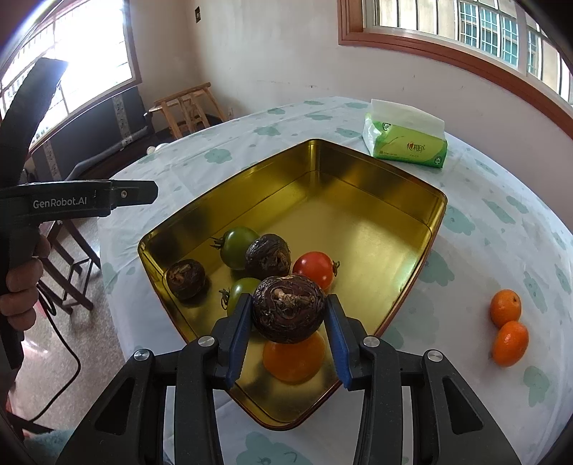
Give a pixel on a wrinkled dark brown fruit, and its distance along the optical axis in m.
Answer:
[288, 308], 0.103 m

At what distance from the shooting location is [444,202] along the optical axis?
16.9cm

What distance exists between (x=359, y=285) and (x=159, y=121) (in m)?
2.93

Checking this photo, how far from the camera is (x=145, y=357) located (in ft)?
0.20

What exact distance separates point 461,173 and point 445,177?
6.0cm

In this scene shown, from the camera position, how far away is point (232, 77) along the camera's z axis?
57.17 inches

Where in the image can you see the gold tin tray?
(380, 168)

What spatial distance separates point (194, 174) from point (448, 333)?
14.84 inches

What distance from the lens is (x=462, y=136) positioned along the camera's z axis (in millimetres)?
514

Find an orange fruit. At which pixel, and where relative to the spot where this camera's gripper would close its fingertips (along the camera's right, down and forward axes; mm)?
[294, 358], offset (3, 31, -14)

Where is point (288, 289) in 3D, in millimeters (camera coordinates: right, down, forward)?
(0, 24, 109)

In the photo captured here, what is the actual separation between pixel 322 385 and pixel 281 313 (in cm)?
7.1

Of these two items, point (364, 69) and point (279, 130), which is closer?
point (279, 130)

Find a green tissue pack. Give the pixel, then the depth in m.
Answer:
[405, 143], 0.276 m

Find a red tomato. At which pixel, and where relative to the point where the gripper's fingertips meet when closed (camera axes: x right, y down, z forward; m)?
[315, 270], offset (0.019, -0.016, 0.027)

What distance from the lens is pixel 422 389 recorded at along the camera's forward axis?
5.4 centimetres

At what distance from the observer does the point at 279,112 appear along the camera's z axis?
1.634 ft

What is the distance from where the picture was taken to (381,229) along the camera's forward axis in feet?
0.69

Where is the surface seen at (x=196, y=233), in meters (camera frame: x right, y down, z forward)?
(-0.088, -0.009, 0.200)

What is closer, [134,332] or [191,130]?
[134,332]

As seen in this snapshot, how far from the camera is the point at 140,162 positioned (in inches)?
15.05

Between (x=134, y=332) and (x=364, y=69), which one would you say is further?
(x=364, y=69)
